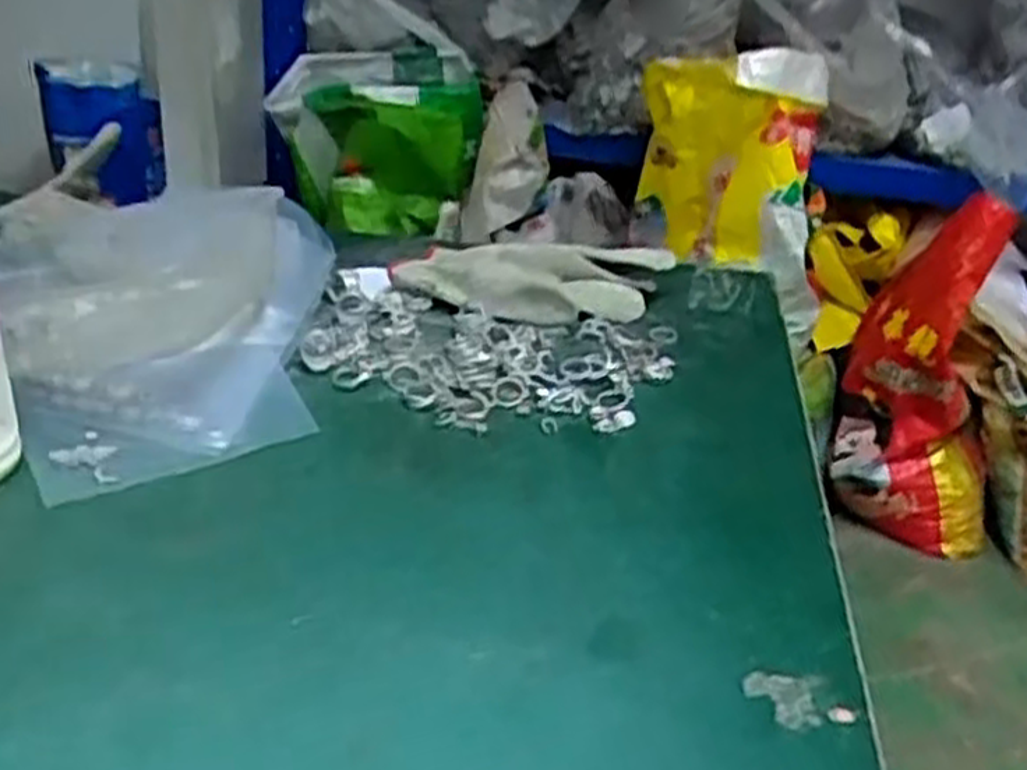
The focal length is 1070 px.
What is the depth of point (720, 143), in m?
1.595
